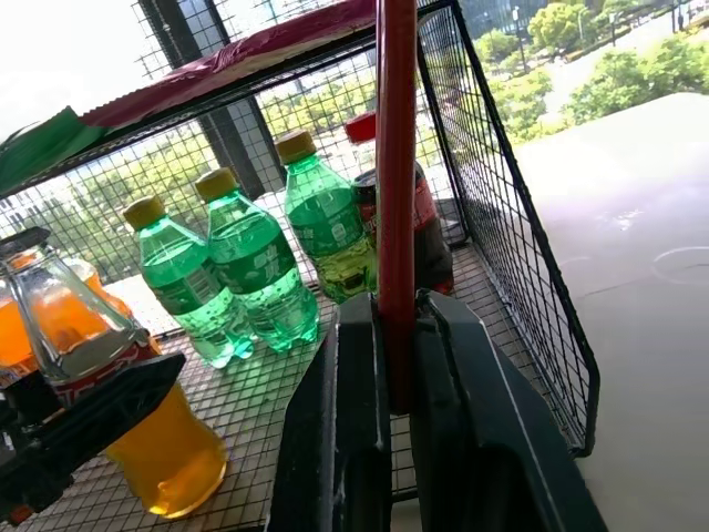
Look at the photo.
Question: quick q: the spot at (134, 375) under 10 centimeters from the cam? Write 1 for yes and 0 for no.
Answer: 0

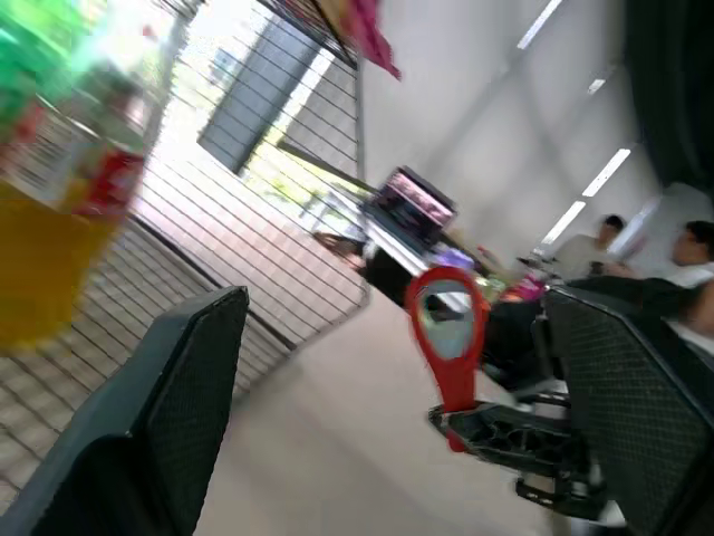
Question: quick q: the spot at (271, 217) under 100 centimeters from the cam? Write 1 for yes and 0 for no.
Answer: 1

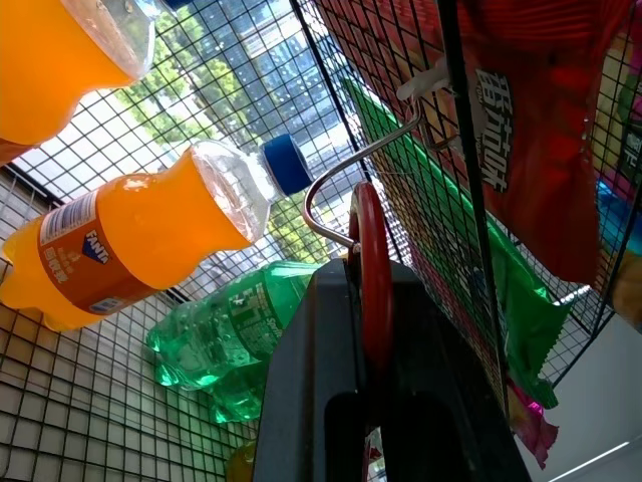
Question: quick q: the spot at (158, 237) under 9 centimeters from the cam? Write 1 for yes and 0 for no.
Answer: 0

